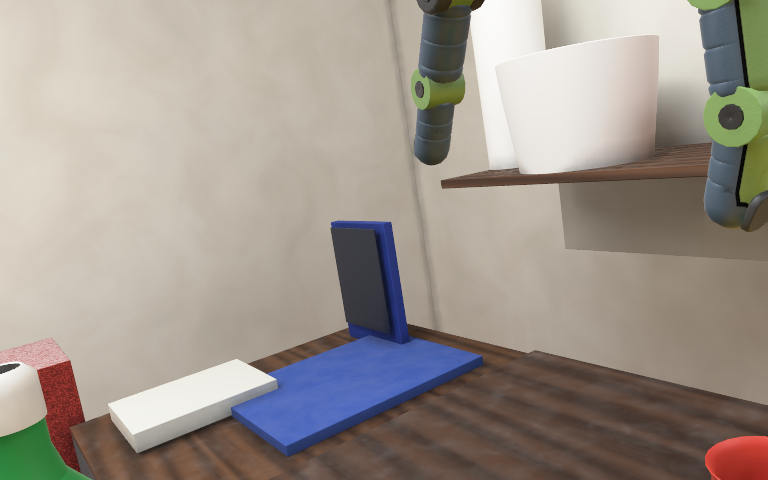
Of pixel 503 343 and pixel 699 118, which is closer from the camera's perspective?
pixel 699 118

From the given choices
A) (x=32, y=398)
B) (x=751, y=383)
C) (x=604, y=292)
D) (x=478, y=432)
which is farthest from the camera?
(x=604, y=292)

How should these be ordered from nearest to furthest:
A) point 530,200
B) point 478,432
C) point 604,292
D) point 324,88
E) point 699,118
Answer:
point 478,432, point 699,118, point 604,292, point 530,200, point 324,88

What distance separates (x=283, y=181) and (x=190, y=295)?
24.73 inches

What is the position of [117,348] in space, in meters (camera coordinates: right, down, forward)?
(-1.006, 0.409, 2.267)

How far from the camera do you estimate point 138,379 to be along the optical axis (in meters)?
2.32

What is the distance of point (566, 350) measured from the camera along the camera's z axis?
251.7cm

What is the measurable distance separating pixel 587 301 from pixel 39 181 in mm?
2075

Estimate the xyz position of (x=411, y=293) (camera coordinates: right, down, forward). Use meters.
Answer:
(0.141, 0.275, 3.089)

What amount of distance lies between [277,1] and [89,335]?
5.127 feet

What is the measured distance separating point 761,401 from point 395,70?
2.07 m

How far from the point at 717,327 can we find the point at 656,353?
261 mm

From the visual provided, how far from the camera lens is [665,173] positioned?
958 mm

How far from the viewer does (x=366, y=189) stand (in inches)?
114.22

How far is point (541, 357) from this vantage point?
93.7 cm

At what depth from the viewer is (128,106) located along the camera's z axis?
7.404 feet

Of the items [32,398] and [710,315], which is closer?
[32,398]

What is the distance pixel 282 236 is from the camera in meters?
2.65

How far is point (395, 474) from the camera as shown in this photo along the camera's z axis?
67.2cm

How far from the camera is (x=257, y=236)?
2.58 meters

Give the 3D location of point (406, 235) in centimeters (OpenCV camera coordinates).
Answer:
(11.4, -2.3, 305.5)

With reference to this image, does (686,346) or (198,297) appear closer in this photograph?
(686,346)

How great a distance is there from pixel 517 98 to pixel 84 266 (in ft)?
5.72
